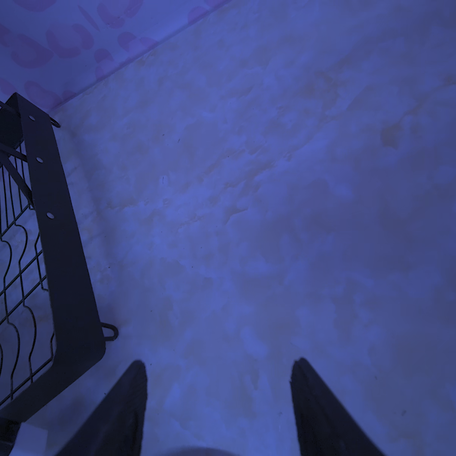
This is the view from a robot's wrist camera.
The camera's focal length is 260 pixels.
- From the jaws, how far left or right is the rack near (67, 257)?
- left by 0.157 m
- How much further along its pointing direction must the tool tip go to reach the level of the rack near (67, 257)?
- 0.162 m
